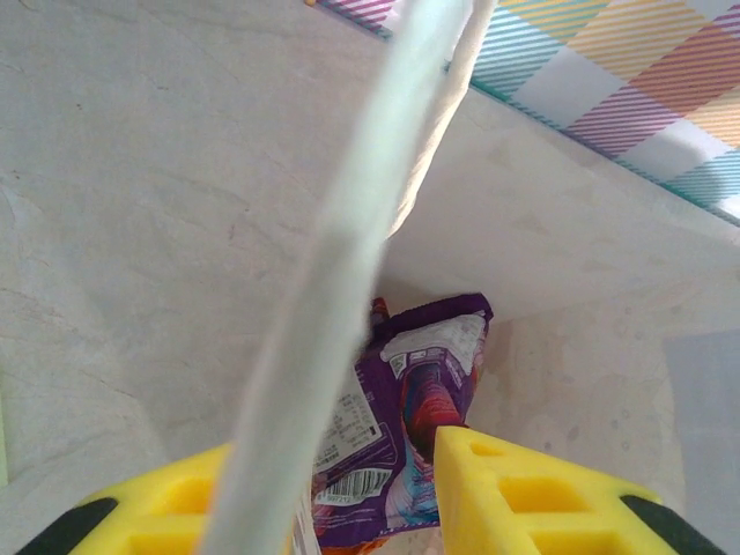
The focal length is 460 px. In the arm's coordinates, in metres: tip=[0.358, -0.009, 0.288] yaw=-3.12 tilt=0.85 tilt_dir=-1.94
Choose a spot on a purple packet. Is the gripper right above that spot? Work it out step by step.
Purple packet: at (422, 405)
Going straight down, the gripper lands at: (219, 435)
Error right in the image ≈ 0.073 m
Error up in the image ≈ 0.013 m
Image right, in the arm's axes = (cos(yaw), sin(yaw)) = (cos(-3.12), sin(-3.12)) = (-1.000, -0.022)
Image up, in the arm's axes = (-sin(yaw), cos(yaw)) = (0.022, -1.000)
Move = error right · image right + error up · image up = 0.073 · (-1.000, -0.022) + 0.013 · (0.022, -1.000) = (-0.073, -0.015) m
Target = tip + move = (0.358, -0.009) + (-0.073, -0.015) = (0.285, -0.024) m
Length of the move = √((-0.073)² + (-0.015)²) = 0.075 m
Lined up (within 0.02 m)? 0.075 ≥ 0.02, so no
